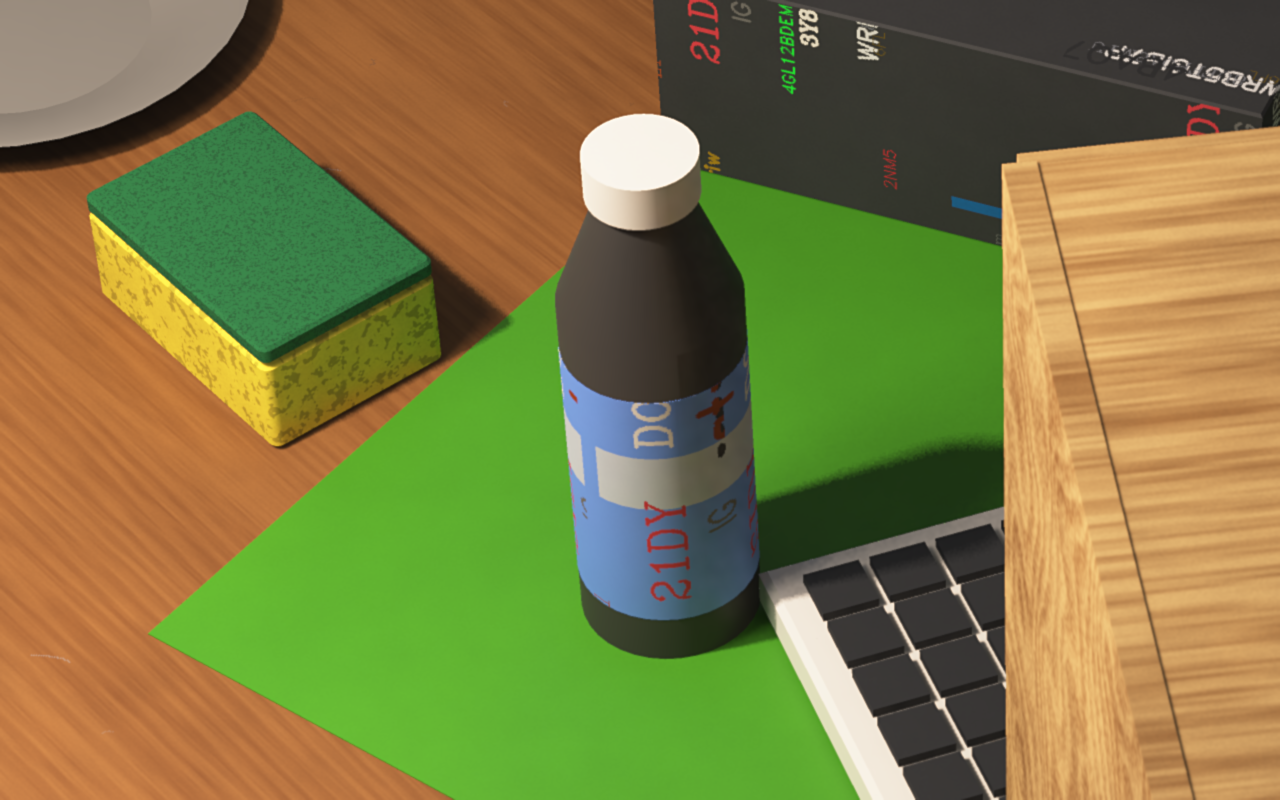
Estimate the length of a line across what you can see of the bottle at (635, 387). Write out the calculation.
True size ≈ 4.9 cm
Opposite edges: (562, 392), (749, 380)
Size in pixels = √((749 - 562)² + (392 - 380)²) = 187 px
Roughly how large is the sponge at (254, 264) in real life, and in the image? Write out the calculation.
True size ≈ 9.9 cm
Opposite edges: (144, 165), (388, 385)
Size in pixels = √((388 - 144)² + (385 - 165)²) = 329 px
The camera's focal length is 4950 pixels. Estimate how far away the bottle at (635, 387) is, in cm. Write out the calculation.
Depth = focal length · true size / size in pixels = 4950 · 4.9 / 187 = 129.7 cm
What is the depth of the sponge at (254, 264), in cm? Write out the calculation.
Depth = focal length · true size / size in pixels = 4950 · 9.9 / 329 = 149.0 cm
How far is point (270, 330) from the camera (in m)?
1.38
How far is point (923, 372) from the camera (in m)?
1.41
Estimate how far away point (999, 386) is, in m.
1.41
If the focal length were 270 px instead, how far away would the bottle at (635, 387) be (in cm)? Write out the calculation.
Depth = focal length · true size / size in pixels = 270 · 4.9 / 187 = 7.1 cm
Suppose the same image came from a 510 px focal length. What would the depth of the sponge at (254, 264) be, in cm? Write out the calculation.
Depth = focal length · true size / size in pixels = 510 · 9.9 / 329 = 15.3 cm
